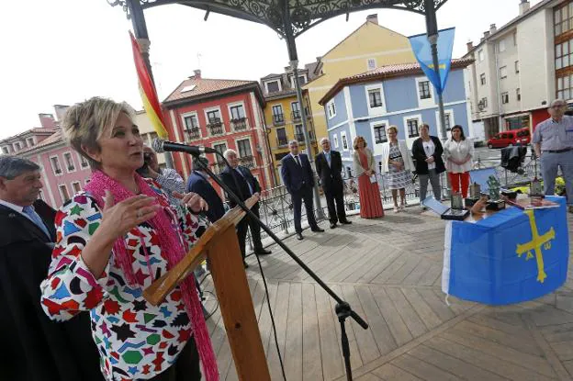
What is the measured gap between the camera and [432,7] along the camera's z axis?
5.71m

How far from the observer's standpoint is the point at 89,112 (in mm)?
1109

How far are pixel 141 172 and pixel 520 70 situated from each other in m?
35.9

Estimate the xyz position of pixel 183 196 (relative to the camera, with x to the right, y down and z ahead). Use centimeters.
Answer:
(-53, 3, 155)

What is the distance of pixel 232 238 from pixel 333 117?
2631cm

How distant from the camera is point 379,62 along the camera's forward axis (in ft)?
89.7

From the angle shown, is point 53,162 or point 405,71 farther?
point 53,162

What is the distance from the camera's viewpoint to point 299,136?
33844 mm

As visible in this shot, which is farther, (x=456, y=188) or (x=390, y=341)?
(x=456, y=188)

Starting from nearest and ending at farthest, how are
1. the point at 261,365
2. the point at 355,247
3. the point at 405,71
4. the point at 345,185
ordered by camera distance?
the point at 261,365, the point at 355,247, the point at 345,185, the point at 405,71

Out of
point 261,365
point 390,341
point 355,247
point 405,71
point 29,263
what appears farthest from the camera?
point 405,71

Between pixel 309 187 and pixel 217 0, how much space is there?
357 centimetres

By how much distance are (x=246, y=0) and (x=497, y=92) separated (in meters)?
36.5

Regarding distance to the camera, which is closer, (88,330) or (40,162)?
(88,330)

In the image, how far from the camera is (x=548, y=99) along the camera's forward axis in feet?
83.2

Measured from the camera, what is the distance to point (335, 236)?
5.16 metres

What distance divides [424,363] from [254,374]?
1.56 m

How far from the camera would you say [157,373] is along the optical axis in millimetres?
1168

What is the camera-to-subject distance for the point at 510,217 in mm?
2369

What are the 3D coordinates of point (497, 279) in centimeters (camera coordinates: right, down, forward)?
(169, 71, 240)

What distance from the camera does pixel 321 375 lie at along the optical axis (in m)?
2.16

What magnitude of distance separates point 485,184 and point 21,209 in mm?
5846

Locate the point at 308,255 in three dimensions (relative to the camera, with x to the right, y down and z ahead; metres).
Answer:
(0.32, 0.97, 4.46)
